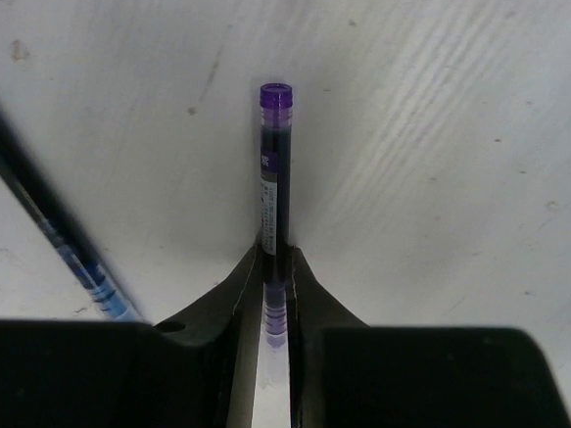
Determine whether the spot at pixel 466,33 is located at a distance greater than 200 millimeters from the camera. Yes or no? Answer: No
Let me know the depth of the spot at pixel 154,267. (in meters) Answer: Approx. 0.151 meters
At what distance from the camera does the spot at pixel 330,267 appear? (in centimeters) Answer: Approx. 15.3 centimeters
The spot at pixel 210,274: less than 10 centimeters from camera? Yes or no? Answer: No
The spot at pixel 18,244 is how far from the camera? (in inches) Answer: Approx. 5.7 inches
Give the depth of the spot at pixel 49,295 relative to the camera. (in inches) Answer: Approx. 6.3 inches
